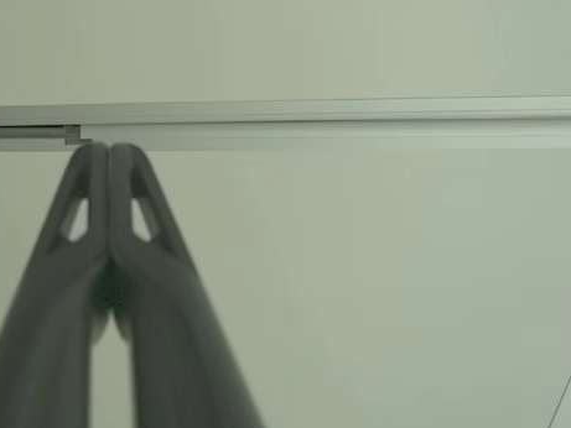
lens-to-spot at <515, 340> distance:
972 mm
point-to-point distance the spot at <515, 340>–the spot at <551, 270>:
122 mm
the spot at <316, 48> camera range:
701 mm
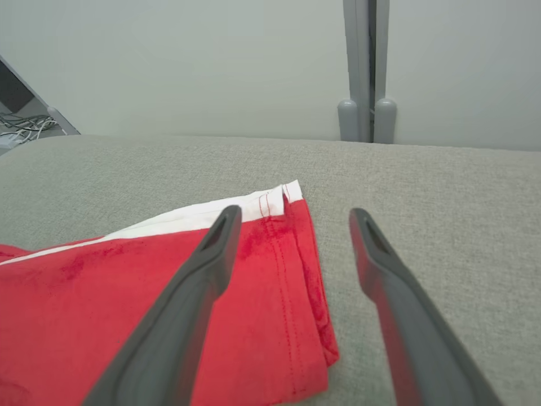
lens-to-spot at <231, 138> distance:
354 mm
point-to-point distance the spot at <184, 191>–the spot at <52, 240>:
136 mm
the spot at <260, 25> camera range:
455 mm
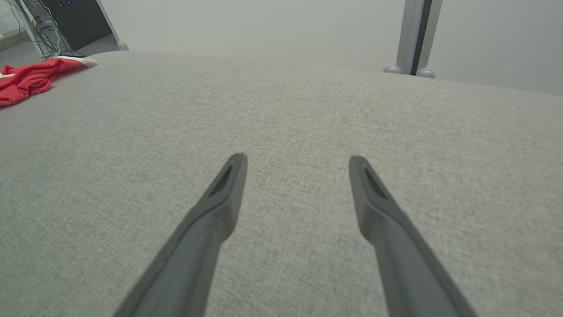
lens-to-spot at <413, 260> distance:
64 mm
point-to-point distance the spot at <266, 57>–the spot at <92, 316>:
660 mm
the spot at <92, 316> camera range:
141 mm
